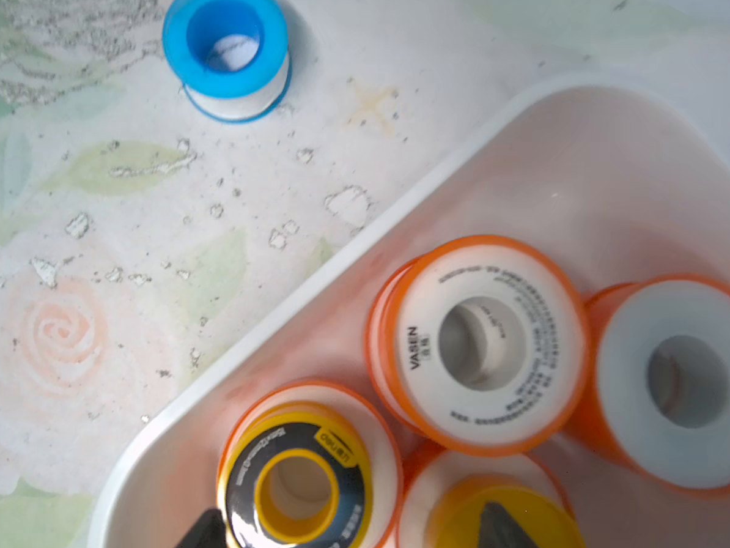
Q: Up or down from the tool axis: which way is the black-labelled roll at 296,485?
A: down
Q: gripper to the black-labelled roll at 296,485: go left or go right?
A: left
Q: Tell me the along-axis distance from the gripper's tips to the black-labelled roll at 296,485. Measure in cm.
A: 4.4 cm
